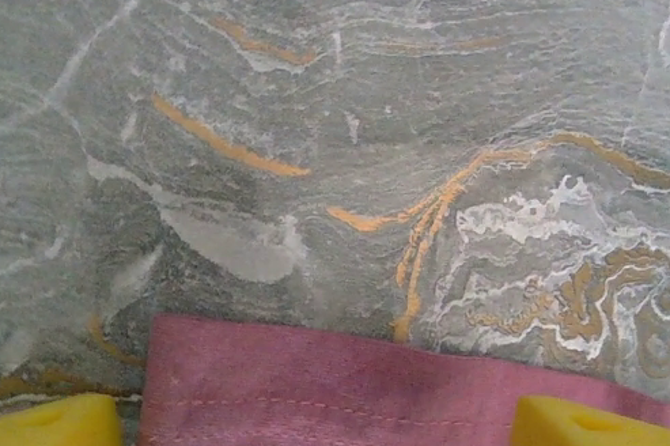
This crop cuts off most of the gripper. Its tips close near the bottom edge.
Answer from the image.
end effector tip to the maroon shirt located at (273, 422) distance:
13 millimetres
